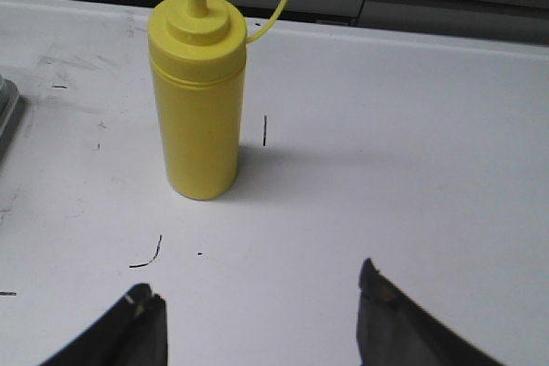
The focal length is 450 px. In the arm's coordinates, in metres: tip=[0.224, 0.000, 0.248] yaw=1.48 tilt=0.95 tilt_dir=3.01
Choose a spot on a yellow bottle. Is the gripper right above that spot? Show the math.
Yellow bottle: pixel (199, 38)
Where the gripper would land: below the picture
Error right in the picture ≈ -0.030 m
Error up in the picture ≈ 0.182 m
Picture right, in the arm's axes = (cos(yaw), sin(yaw)) = (cos(1.48), sin(1.48)) = (0.091, 0.996)
Picture up, in the arm's axes = (-sin(yaw), cos(yaw)) = (-0.996, 0.091)
Move = error right * picture right + error up * picture up = -0.030 * (0.091, 0.996) + 0.182 * (-0.996, 0.091) = (-0.184, -0.013) m
New position = tip + move = (0.224, 0.000) + (-0.184, -0.013) = (0.040, -0.013) m
Distance to move = sqrt((-0.184)^2 + (-0.013)^2) = 0.184 m
Lined up (within 0.02 m)? 0.184 >= 0.02, so no
